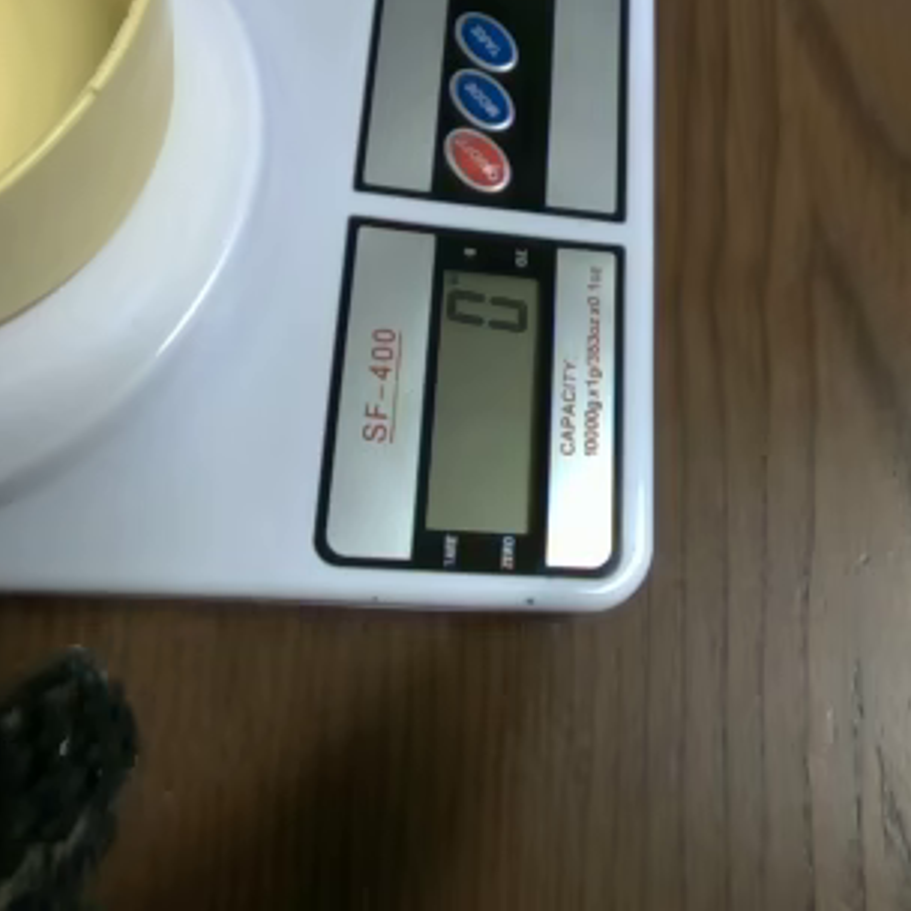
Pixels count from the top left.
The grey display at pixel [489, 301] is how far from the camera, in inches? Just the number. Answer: 7.6
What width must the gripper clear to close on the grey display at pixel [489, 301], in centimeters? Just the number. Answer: 1.8
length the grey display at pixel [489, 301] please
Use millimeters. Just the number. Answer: 51
